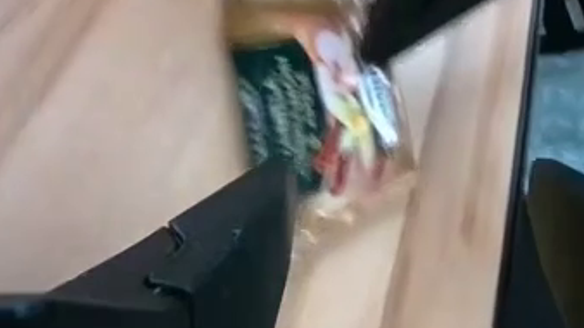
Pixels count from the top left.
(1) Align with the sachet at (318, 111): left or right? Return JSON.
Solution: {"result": "left"}
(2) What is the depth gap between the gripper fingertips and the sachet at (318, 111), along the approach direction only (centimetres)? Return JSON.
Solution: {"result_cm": 4.4}
